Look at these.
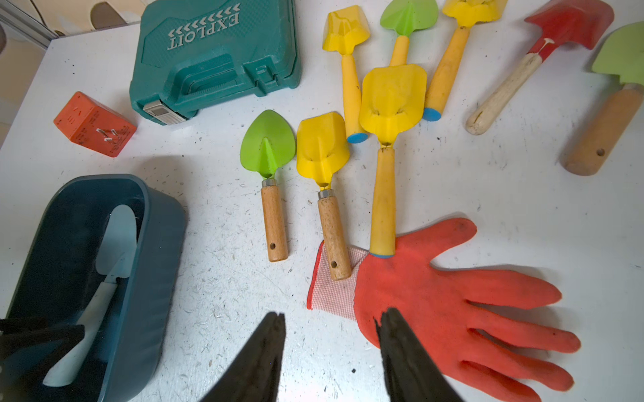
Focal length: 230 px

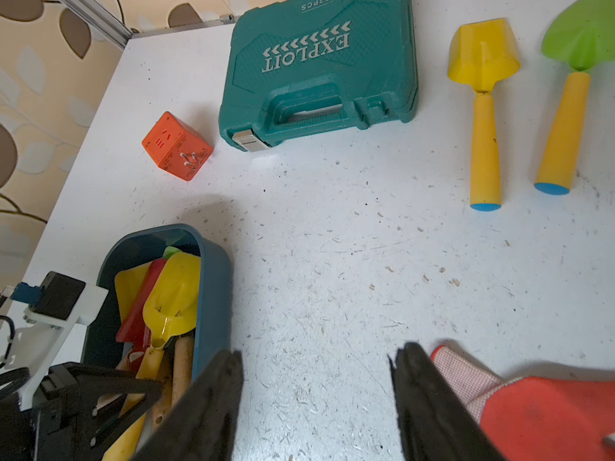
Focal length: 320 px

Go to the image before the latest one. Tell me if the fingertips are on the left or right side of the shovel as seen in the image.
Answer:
Right
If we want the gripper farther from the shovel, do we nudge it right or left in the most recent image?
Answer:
Left
